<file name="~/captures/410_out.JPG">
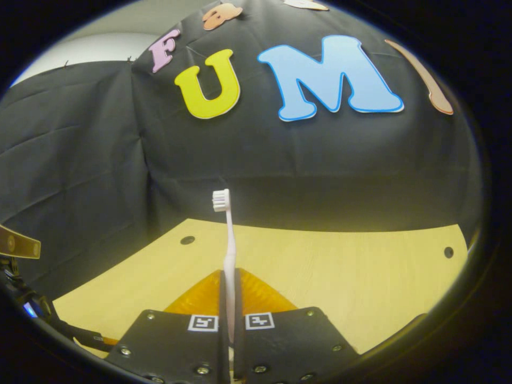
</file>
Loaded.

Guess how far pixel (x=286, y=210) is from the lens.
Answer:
54.8 centimetres
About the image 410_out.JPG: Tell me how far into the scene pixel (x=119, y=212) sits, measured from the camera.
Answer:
68.2 centimetres
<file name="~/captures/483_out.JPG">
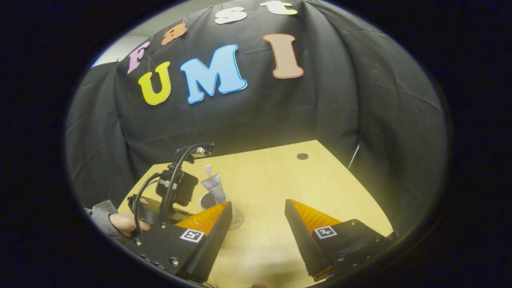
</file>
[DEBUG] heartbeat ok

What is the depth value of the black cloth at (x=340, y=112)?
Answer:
54.4 centimetres
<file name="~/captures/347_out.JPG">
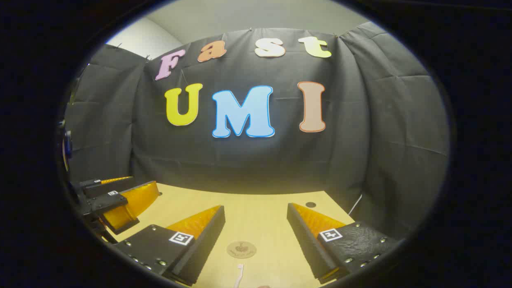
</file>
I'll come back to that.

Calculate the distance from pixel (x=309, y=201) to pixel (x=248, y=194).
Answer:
33.7 centimetres
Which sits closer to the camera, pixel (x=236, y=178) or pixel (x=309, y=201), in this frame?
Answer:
pixel (x=309, y=201)
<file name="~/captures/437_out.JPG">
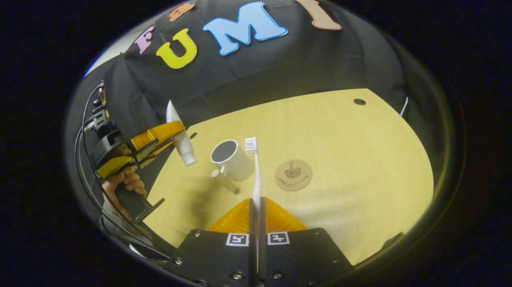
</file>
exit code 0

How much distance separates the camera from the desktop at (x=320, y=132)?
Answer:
36.5 centimetres
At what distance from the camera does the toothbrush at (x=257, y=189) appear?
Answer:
15.0 centimetres
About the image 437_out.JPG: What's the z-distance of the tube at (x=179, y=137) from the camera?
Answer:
21.0 centimetres
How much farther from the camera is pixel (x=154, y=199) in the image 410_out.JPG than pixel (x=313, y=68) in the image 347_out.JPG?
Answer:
24.0 centimetres
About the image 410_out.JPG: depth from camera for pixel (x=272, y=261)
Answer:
38.9 centimetres
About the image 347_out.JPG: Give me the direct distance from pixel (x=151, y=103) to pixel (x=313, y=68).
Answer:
121.8 centimetres
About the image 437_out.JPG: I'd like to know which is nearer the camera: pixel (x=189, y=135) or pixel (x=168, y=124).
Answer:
pixel (x=168, y=124)
